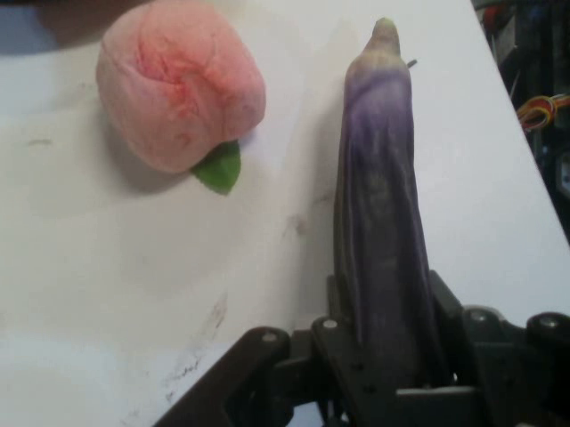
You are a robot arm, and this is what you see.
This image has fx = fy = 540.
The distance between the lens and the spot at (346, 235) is 17.4 centimeters.
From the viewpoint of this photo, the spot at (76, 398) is 23.1 centimeters away.
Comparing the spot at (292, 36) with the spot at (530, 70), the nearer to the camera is the spot at (292, 36).
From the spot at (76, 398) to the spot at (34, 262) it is 6.3 centimeters.
